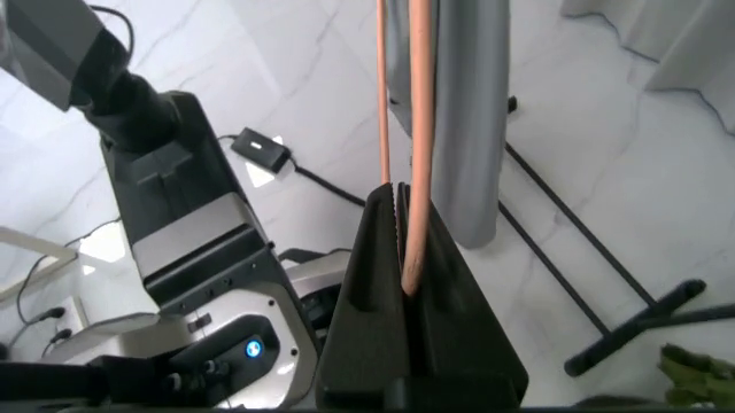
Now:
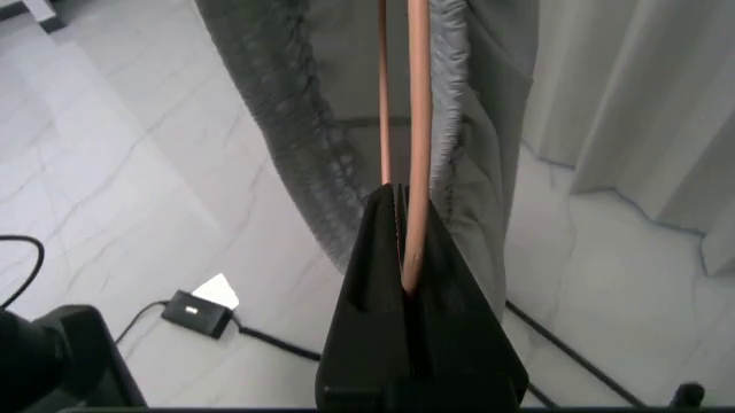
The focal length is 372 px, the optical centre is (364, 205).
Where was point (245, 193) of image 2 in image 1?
[310, 46]
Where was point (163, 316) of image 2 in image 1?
[232, 147]
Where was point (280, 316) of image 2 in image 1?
[331, 163]
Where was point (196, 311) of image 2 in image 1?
[260, 147]
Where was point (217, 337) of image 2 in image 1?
[276, 171]
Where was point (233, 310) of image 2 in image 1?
[291, 151]
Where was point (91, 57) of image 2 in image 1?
out of view
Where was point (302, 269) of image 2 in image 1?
[356, 125]
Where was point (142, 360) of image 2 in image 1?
hidden
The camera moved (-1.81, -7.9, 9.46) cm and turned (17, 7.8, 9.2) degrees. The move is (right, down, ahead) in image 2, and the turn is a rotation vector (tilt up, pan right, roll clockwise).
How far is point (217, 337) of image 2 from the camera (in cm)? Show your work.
In image 1: (276, 171)
Lens distortion: small
With the camera's turn undone = (276, 171) rotated by (-17, -7.8, -9.2) degrees = (222, 303)
Parallax in y = 303 - 337 = -34 px
Pixels from centre = 303 - 205 = 98 px
Depth = (focal length · move down - pixels from centre · move ahead) / parallax = (372 · (-7.9) - 98 · 9.46) / (-34) = (-2938.8 - 927.08) / (-34) = -3865.88 / (-34) = 113.7 cm
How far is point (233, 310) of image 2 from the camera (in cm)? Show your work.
In image 1: (291, 151)
Lens distortion: small
With the camera's turn undone = (291, 151) rotated by (-17, -7.8, -9.2) degrees = (237, 279)
Parallax in y = 279 - 310 = -31 px
Pixels from centre = 279 - 205 = 74 px
Depth = (focal length · move down - pixels from centre · move ahead) / parallax = (372 · (-7.9) - 74 · 9.46) / (-31) = (-2938.8 - 700.04) / (-31) = -3638.84 / (-31) = 117.4 cm
